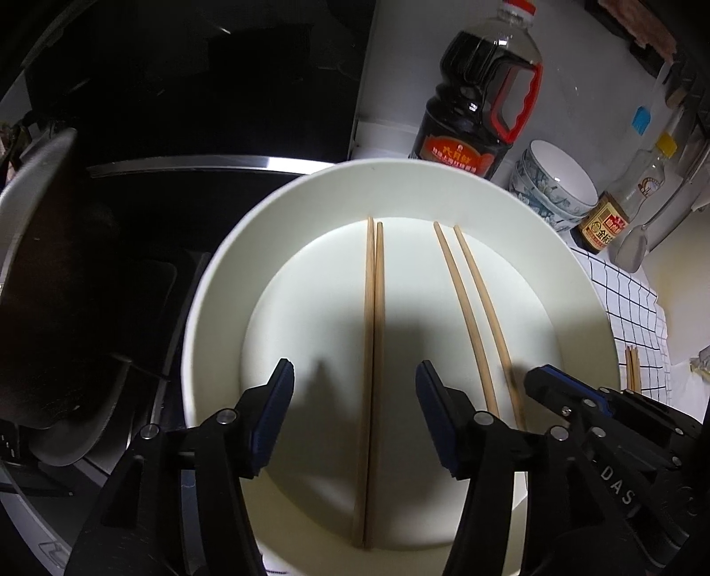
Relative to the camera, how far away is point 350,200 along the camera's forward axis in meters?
0.200

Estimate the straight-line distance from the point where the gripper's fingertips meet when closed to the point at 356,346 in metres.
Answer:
0.044

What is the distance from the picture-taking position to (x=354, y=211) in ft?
0.687

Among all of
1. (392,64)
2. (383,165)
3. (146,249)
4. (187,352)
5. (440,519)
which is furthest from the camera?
(392,64)

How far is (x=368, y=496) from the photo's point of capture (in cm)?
12.9

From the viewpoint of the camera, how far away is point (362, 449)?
0.143m

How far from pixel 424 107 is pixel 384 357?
12.03 inches

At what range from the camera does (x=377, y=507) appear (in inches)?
4.98

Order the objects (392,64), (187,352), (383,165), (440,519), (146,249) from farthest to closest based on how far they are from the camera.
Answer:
(392,64)
(146,249)
(383,165)
(440,519)
(187,352)

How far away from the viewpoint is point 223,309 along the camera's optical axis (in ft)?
0.443

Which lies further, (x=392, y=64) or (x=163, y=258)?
(x=392, y=64)

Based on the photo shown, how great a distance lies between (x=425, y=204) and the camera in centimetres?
22.1

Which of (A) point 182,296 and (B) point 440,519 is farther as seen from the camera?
(A) point 182,296

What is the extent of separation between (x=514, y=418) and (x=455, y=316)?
92 mm

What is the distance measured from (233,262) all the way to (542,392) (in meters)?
0.185

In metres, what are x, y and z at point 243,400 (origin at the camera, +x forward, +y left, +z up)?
(0.086, 0.039, -0.037)

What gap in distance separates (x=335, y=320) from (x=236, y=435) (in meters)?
0.117

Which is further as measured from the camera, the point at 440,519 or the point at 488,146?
the point at 488,146

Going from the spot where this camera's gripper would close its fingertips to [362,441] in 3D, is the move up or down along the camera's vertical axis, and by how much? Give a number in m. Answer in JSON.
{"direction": "down", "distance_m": 0.052}

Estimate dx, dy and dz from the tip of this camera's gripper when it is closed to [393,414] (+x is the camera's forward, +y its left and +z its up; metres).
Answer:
(0.026, -0.024, -0.038)

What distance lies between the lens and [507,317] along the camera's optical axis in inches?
7.99

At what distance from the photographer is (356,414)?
6.07 inches

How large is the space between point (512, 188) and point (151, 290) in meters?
0.413

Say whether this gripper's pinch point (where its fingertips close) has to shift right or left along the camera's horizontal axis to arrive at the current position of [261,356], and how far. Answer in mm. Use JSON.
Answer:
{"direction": "left", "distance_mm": 58}

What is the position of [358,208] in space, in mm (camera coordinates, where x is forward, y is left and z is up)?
(210, -3, 70)

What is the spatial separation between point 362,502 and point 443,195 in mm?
234

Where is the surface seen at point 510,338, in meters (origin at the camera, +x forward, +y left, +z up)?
(0.194, -0.126, -0.034)
